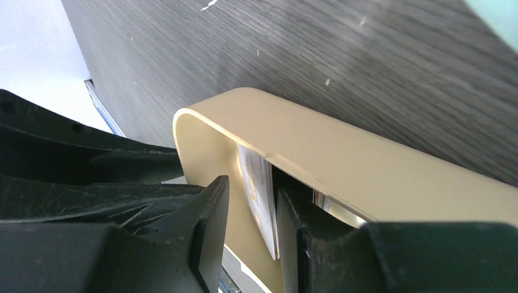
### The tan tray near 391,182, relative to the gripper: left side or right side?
Right

